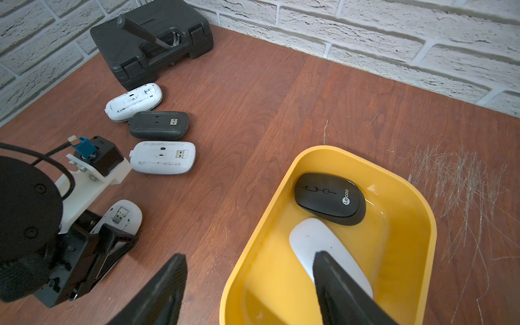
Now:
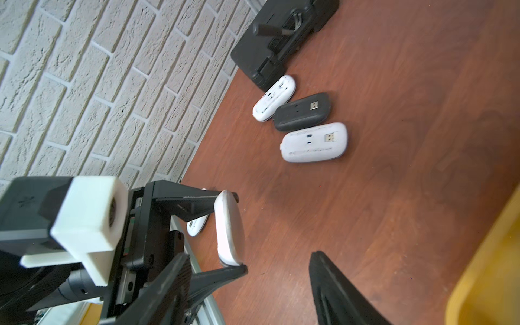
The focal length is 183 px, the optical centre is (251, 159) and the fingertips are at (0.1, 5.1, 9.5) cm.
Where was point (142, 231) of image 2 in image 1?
out of view
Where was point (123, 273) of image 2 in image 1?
out of view
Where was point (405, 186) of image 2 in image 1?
[226, 201]
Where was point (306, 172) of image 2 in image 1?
[153, 184]
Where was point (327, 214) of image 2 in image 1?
[165, 226]
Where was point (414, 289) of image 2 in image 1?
[217, 283]
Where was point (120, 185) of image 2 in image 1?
out of view
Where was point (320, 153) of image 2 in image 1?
[169, 167]
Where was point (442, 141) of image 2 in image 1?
[251, 171]
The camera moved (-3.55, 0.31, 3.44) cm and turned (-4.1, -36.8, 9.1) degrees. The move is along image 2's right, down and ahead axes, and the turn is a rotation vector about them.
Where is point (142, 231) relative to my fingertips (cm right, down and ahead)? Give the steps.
In image 1: out of view, so can't triangulate
Depth ≈ 16.3 cm
Right of the camera ≈ -9.6 cm
Down from the camera ≈ 6.0 cm
From the fingertips = (right, down, depth) - fingertips = (-9.6, 6.0, 16.3) - (0.1, 5.1, 9.5) = (-9.7, 0.9, 6.8) cm
Between the fingers? no
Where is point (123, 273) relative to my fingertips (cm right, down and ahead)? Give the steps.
In image 1: out of view, so can't triangulate
Depth ≈ 15.2 cm
Right of the camera ≈ -10.6 cm
Down from the camera ≈ 8.9 cm
From the fingertips = (right, down, depth) - fingertips = (-10.6, 8.9, 15.2) - (0.1, 5.1, 9.5) = (-10.7, 3.8, 5.7) cm
Between the fingers? no
